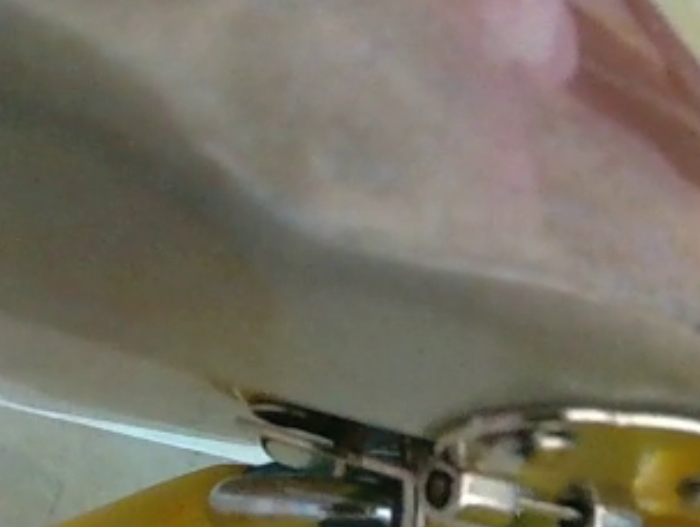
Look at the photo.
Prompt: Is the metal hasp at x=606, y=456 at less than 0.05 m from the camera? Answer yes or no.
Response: no

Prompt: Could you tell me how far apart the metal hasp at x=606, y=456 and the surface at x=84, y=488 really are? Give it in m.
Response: 0.064 m

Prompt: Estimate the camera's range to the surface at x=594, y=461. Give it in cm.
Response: 7.1 cm

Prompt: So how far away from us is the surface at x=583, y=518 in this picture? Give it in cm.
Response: 7.4 cm

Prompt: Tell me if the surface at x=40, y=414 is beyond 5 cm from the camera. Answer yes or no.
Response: yes

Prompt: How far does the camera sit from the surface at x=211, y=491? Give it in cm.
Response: 8.2 cm

